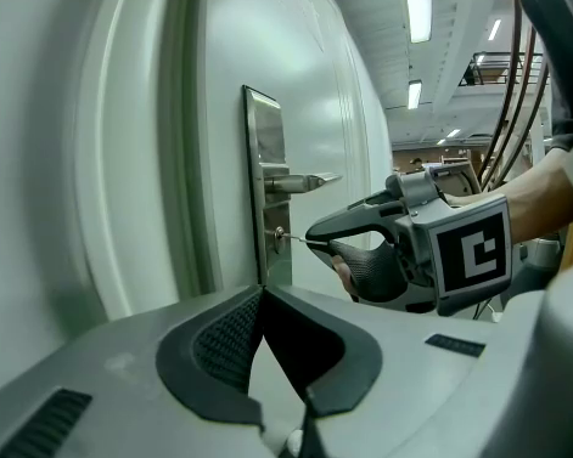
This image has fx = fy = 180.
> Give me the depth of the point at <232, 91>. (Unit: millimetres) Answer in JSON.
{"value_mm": 163}
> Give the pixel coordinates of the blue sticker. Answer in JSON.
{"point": null}
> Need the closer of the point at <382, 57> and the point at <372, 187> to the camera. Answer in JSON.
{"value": "point at <372, 187>"}
